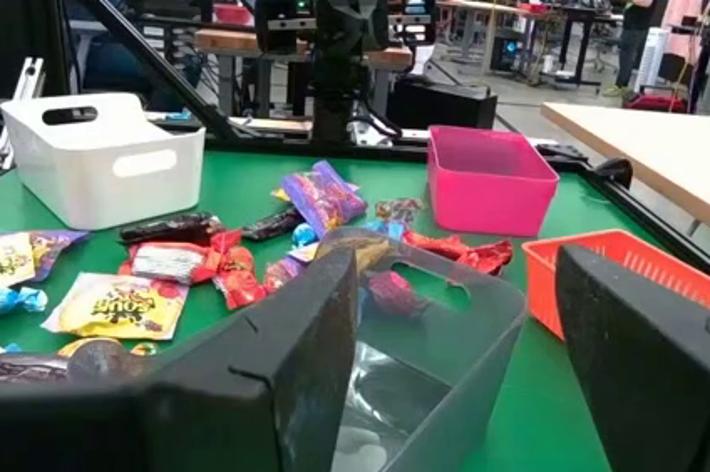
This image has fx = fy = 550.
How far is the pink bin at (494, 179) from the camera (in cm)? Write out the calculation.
Physical size ≈ 12.8 cm
Edges: (429, 177), (556, 186)
Size in pixels = √((556 - 429)² + (186 - 177)²) = 127 px
Depth = focal length × physical size / size in pixels = 550 × 12.8 / 127 = 55.4 cm
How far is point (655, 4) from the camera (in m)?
2.964
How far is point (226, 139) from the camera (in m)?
0.745
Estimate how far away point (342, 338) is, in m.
0.096
